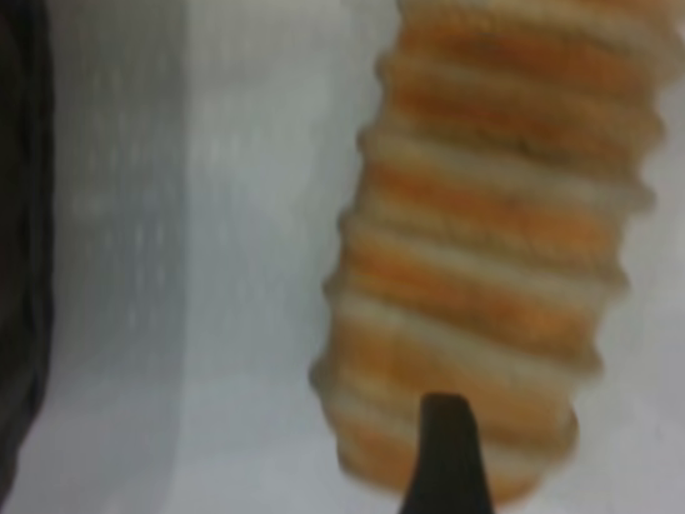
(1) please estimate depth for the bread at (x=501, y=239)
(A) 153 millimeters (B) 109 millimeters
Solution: A
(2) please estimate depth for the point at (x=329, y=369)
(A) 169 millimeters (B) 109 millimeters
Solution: A
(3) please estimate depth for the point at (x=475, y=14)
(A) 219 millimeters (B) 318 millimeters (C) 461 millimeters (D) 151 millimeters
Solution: D
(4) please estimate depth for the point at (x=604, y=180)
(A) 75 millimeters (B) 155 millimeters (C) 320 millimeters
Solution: B
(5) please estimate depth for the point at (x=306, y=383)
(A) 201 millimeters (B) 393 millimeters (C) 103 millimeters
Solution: A
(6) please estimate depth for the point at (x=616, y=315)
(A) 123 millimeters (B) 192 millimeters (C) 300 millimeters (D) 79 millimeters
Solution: B
